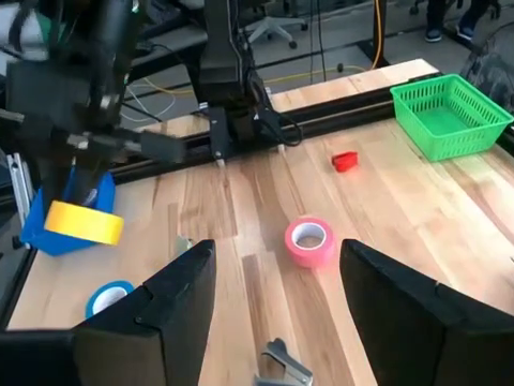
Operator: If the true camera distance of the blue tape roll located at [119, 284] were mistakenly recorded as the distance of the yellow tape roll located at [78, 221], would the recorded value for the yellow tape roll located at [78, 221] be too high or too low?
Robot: Too high.
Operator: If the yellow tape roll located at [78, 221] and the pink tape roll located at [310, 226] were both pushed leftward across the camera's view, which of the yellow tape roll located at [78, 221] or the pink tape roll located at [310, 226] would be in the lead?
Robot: The yellow tape roll.
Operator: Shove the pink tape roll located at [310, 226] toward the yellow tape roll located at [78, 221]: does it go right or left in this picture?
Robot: Left.
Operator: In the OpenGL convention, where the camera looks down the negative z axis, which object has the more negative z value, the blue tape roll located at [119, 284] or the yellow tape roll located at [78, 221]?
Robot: The blue tape roll.
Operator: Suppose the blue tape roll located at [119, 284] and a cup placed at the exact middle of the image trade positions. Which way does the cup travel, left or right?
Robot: Left.
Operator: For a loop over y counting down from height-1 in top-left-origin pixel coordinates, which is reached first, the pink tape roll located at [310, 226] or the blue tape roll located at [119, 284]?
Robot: The blue tape roll.
